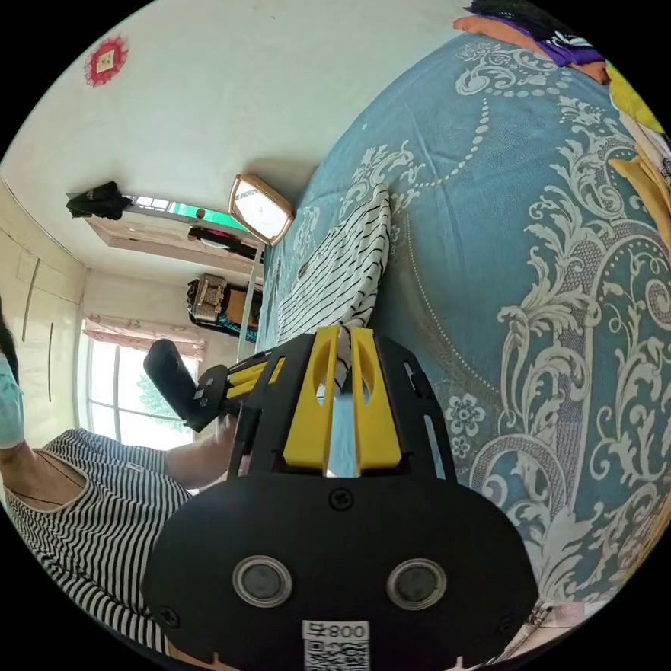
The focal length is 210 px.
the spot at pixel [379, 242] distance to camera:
360 mm
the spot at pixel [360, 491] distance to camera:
47 mm
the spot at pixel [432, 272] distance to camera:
267 mm
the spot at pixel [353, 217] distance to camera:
472 mm
